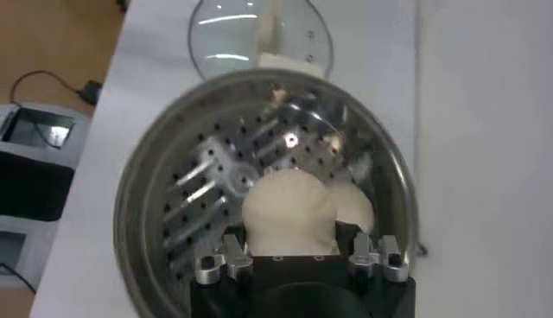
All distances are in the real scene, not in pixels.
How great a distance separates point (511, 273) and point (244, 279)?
14.83 inches

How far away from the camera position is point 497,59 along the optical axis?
42.3 centimetres

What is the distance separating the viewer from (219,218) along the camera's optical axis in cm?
33.1

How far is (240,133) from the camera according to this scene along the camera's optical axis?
0.360 m

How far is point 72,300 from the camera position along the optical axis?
0.409 m

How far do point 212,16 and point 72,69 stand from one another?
39.80 inches

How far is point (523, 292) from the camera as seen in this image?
0.335 meters

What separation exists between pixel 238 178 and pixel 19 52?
1434 mm

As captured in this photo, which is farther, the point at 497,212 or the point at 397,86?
the point at 397,86

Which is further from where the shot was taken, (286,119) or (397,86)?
(397,86)

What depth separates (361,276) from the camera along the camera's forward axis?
14.9 cm

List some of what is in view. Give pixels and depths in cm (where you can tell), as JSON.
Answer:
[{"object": "steamed baozi", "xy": [286, 209]}, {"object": "perforated tray", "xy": [195, 202], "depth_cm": 33.1}]

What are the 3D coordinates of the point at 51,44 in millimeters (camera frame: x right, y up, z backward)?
(-987, 521, -1223)

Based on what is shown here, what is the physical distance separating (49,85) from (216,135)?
49.12 inches

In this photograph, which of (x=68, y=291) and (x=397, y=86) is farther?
(x=397, y=86)

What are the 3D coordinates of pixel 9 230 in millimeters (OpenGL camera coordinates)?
(-800, -195, -838)

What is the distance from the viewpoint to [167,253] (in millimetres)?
310

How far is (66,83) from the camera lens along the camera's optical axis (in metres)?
1.196
